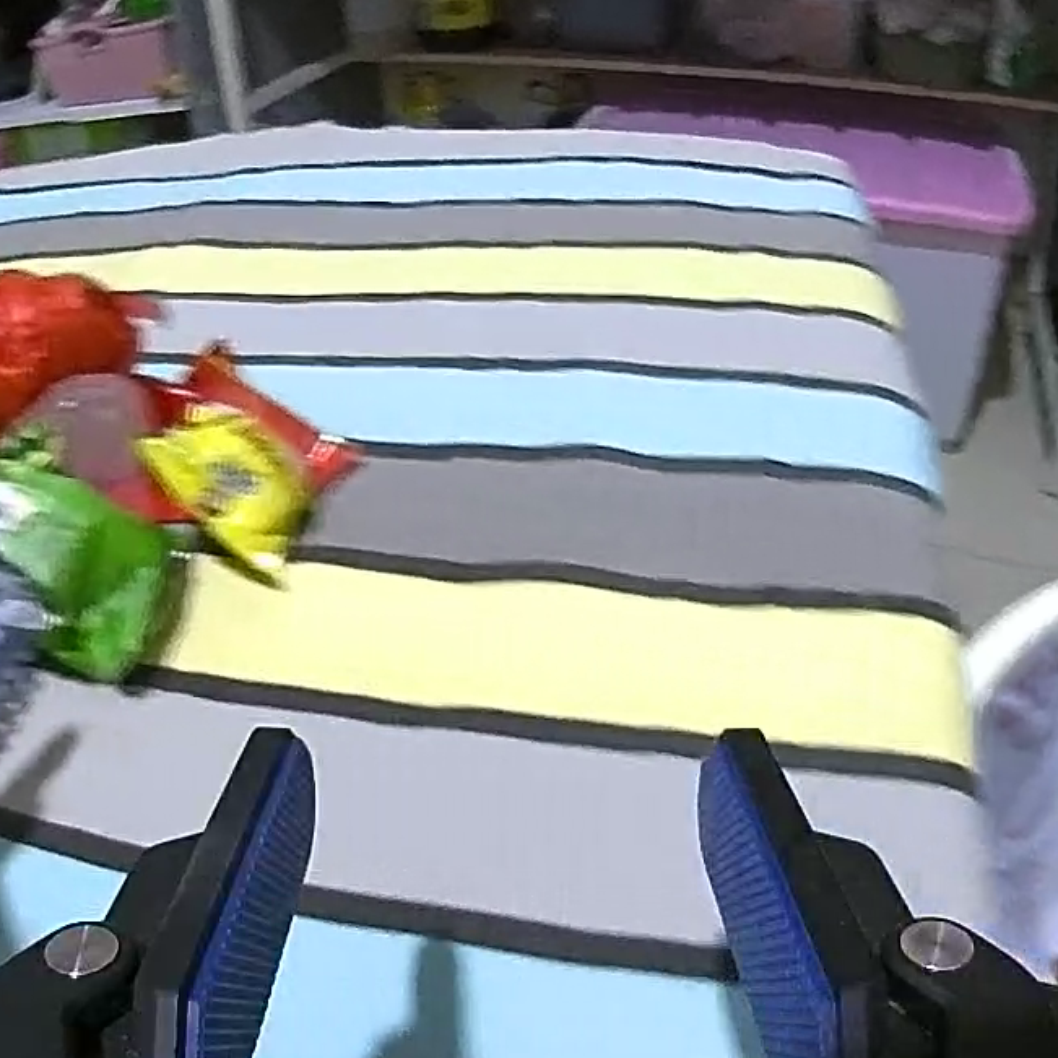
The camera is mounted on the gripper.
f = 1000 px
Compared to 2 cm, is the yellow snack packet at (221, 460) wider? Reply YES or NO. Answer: YES
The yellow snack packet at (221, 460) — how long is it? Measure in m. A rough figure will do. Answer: About 0.05 m
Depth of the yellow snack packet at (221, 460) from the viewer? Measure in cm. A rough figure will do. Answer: About 27 cm
